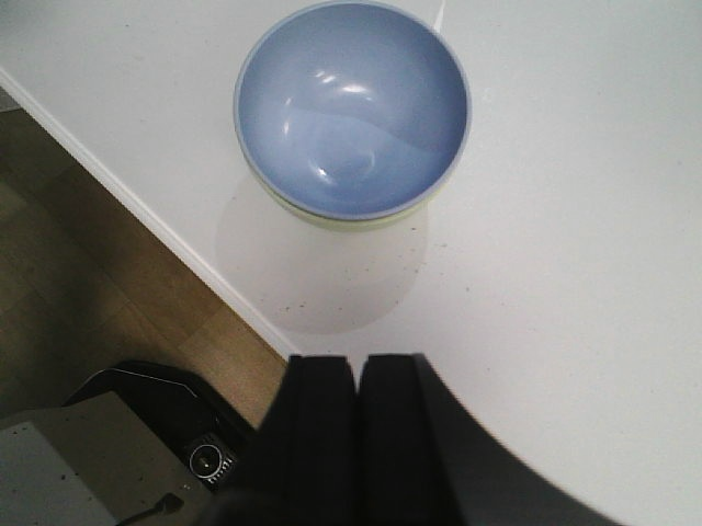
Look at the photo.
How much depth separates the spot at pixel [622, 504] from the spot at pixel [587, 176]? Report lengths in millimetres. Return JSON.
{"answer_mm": 72}

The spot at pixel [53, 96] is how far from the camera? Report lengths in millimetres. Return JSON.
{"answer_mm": 392}

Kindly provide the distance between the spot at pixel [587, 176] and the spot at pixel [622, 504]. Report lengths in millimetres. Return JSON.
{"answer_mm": 209}

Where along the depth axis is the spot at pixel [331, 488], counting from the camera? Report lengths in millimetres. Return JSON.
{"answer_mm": 76}

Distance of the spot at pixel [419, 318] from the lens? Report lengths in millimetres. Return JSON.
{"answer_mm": 342}

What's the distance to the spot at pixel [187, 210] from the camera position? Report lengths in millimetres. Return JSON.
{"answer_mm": 364}

